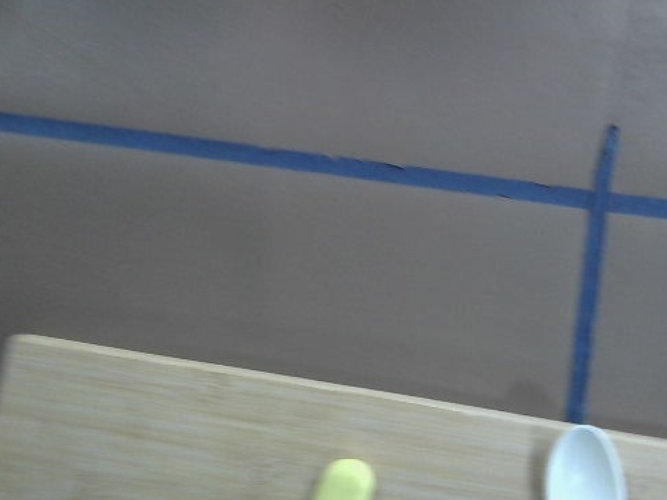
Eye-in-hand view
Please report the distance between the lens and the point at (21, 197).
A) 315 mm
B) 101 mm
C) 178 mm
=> A
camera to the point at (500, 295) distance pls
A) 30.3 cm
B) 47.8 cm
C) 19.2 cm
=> A
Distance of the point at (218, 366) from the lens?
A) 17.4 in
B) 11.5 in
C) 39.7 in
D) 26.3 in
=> B
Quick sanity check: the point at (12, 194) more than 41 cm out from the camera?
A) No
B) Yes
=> A
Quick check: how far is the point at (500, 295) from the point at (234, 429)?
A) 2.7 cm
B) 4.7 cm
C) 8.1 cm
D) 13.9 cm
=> D
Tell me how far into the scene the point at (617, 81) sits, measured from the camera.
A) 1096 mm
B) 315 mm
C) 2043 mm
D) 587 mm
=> B
